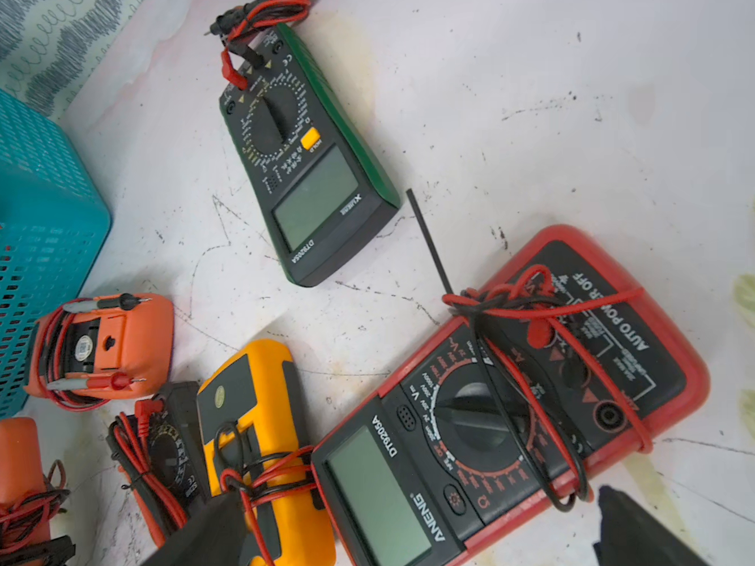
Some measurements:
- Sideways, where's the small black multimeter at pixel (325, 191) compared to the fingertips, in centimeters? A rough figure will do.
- left 6 cm
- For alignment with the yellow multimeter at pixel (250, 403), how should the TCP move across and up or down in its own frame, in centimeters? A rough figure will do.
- left 10 cm and down 7 cm
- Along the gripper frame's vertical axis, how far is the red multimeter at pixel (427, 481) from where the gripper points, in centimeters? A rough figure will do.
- down 6 cm
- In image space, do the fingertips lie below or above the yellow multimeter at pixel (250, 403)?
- below
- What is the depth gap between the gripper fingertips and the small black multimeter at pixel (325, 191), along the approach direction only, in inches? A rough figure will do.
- 7 in
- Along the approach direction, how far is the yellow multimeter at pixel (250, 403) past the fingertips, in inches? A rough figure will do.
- 5 in
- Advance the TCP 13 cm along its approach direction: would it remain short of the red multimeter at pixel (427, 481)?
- nope
